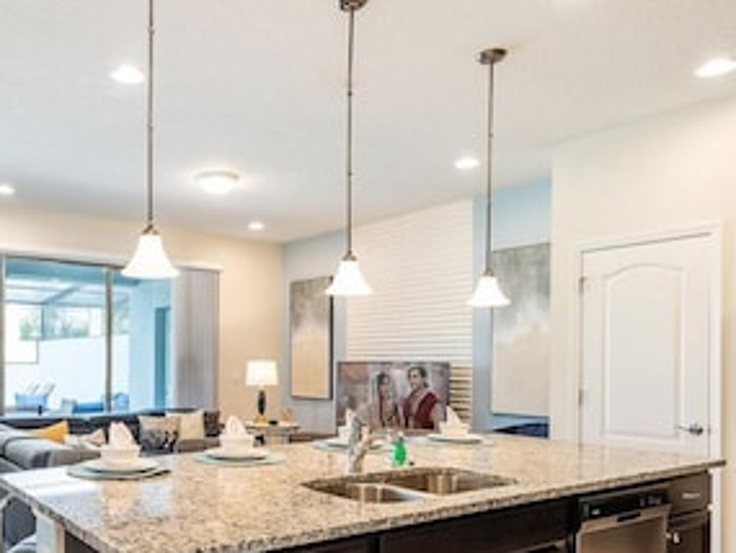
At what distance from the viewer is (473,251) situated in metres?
6.40

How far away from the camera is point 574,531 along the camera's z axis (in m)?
2.33

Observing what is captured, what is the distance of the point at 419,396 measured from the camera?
6.32 m

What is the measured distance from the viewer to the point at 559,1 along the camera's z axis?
3150 mm

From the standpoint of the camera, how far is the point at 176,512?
62.4 inches

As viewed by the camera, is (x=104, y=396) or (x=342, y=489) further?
(x=104, y=396)

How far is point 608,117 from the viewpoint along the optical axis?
4563mm

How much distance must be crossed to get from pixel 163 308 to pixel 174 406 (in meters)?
1.15

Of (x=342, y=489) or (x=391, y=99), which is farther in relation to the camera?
(x=391, y=99)

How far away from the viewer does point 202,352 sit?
24.3 ft

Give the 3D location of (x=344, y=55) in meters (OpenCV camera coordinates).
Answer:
(-0.17, -1.05, 3.43)

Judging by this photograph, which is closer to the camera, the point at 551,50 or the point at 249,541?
the point at 249,541

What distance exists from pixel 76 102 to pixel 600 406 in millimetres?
3758

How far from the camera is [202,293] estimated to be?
7.50 m

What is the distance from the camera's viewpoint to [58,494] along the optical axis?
1.69 meters

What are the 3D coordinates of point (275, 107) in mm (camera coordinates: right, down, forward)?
(-594, -978, 4006)

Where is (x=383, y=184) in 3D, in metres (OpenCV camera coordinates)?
(0.05, -0.74, 5.90)

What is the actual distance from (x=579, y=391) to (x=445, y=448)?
70.9 inches

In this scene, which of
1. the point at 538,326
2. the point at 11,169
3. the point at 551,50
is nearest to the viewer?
the point at 551,50

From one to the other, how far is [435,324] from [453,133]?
7.74 feet

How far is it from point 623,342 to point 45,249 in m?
5.08

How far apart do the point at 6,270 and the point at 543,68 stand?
16.3ft

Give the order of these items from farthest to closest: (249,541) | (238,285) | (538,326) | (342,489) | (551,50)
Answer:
(238,285) → (538,326) → (551,50) → (342,489) → (249,541)
